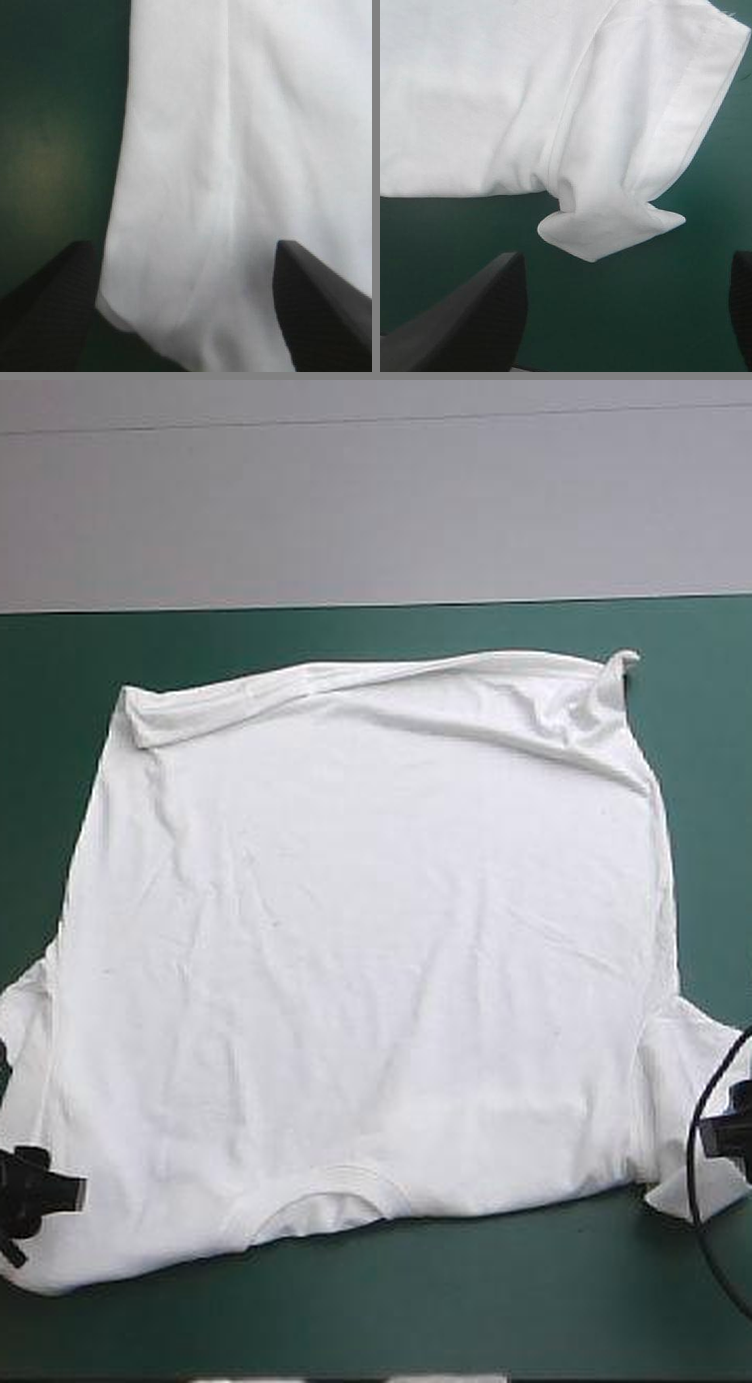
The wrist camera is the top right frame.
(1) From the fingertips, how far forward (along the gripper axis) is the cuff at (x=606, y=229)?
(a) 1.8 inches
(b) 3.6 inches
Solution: b
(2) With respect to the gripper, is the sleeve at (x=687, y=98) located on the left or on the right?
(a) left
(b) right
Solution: b
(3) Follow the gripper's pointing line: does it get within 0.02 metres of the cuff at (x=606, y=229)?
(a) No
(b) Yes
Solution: a
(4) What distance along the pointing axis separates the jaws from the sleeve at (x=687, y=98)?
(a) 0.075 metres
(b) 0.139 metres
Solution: b
